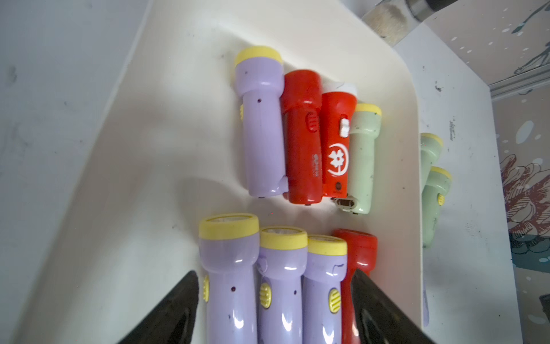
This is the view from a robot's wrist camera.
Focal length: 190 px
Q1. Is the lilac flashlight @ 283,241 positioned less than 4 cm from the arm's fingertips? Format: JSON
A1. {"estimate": false}

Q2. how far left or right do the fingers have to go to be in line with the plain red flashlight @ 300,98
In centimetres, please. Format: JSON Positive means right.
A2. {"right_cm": 2.6}

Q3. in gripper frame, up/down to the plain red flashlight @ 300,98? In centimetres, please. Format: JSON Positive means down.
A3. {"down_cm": -6.1}

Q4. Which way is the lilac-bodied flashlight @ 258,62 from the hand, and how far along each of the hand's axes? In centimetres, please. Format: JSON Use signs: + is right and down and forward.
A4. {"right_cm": -1.3, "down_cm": -8.9, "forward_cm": 12.0}

